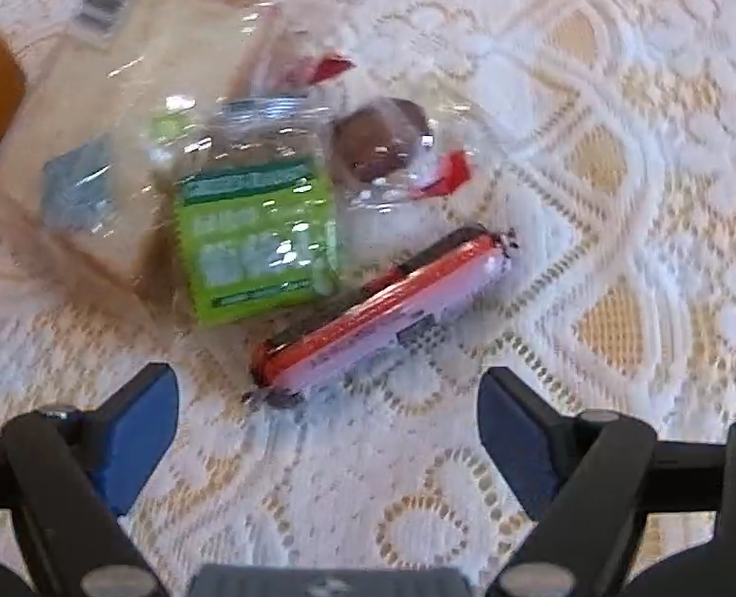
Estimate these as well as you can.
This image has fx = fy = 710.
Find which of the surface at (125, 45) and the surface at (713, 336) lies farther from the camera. the surface at (125, 45)
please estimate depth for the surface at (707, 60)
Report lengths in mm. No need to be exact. 273 millimeters
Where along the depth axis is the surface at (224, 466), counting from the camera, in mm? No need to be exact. 228 millimeters
